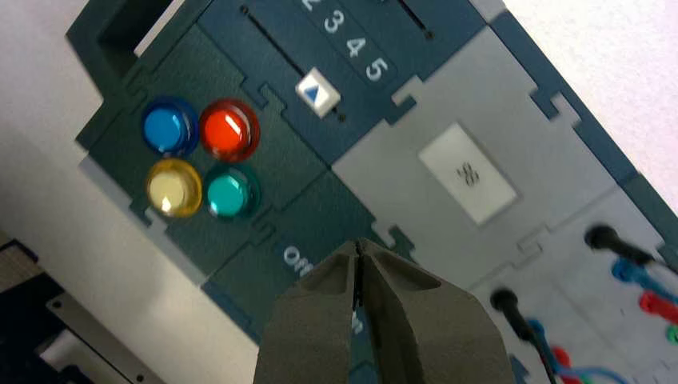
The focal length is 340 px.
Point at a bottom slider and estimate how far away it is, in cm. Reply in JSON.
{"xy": [319, 92], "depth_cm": 15.6}
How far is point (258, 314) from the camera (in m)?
0.20
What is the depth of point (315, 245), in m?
0.19
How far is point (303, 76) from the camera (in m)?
0.17
